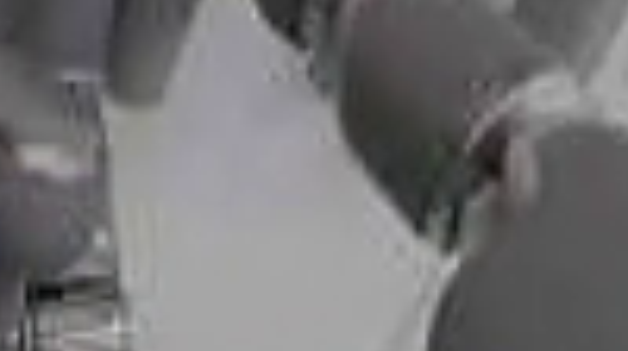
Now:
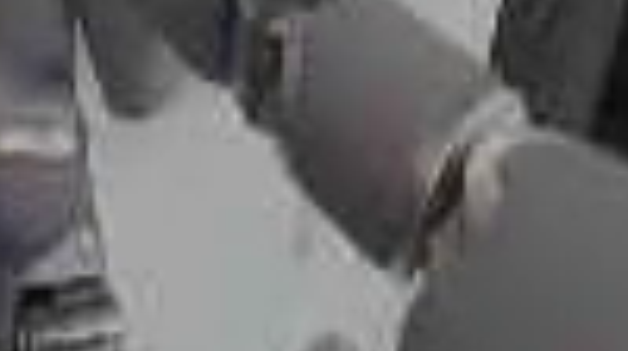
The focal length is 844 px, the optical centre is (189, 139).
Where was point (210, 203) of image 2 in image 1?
[334, 285]
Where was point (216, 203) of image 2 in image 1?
[338, 288]
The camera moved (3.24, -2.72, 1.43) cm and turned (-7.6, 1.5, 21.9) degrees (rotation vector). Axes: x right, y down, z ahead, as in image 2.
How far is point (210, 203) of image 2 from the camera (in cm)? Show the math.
In image 1: (334, 285)
Lens distortion: too large to triangulate
Depth by eye ≈ 22.1 cm
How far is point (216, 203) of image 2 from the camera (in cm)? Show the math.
In image 1: (338, 288)
Lens distortion: too large to triangulate
Depth by eye ≈ 22.4 cm
